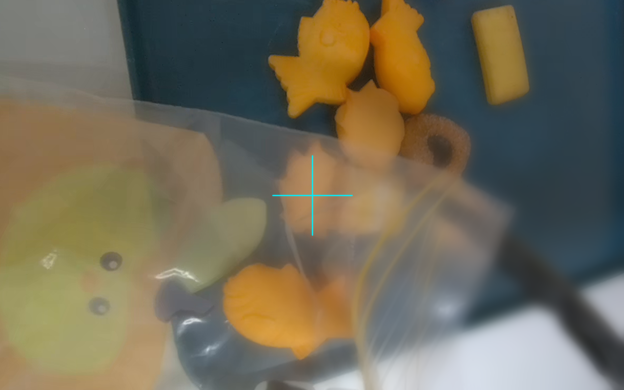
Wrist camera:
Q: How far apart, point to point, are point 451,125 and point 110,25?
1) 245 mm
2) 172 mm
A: 2) 172 mm
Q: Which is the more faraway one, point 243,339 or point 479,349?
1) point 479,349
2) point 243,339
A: 1) point 479,349
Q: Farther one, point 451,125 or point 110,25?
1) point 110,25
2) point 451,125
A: 2) point 451,125
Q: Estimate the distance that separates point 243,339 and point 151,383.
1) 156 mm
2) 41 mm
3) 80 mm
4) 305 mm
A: 2) 41 mm
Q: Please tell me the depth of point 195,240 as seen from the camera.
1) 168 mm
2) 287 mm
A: 1) 168 mm
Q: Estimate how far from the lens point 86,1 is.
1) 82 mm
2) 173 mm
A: 2) 173 mm
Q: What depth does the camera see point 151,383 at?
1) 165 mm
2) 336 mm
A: 1) 165 mm
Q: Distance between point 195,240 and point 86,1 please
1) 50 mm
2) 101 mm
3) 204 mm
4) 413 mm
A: 2) 101 mm
